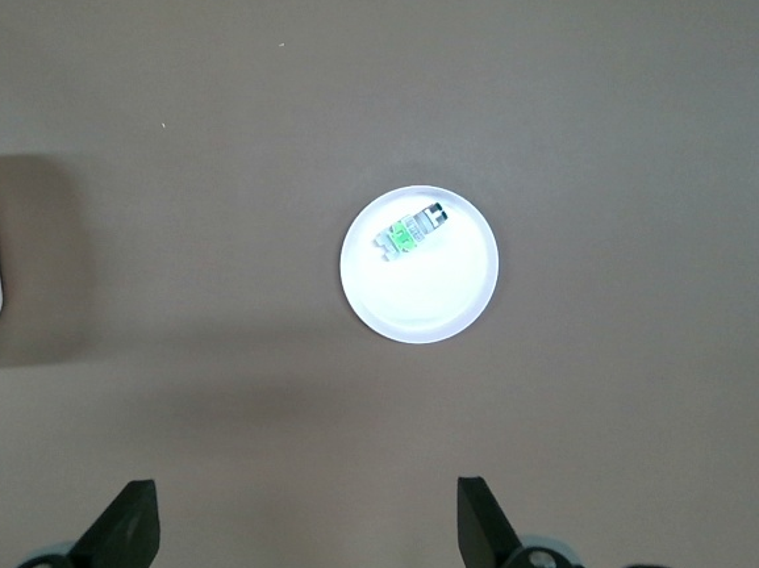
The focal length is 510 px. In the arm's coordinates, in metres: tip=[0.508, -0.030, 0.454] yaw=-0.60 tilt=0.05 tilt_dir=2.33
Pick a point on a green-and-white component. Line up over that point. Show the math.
Green-and-white component: pixel (404, 236)
Going straight down, the gripper lands at: (346, 312)
Offset right in the picture ≈ 0.068 m
Offset up in the picture ≈ 0.090 m
Picture right, in the arm's axes = (cos(yaw), sin(yaw)) = (cos(-0.60), sin(-0.60)) = (0.825, -0.565)
Picture up, in the arm's axes = (-sin(yaw), cos(yaw)) = (0.565, 0.825)
Move = offset right · picture right + offset up · picture up = 0.068 · (0.825, -0.565) + 0.090 · (0.565, 0.825) = (0.107, 0.036) m
Target = tip + move = (0.508, -0.030) + (0.107, 0.036) = (0.615, 0.006) m
Distance to move = √(0.107² + 0.036²) = 0.113 m
Lined up before moving (within 0.02 m)? 0.113 ≥ 0.02, so no
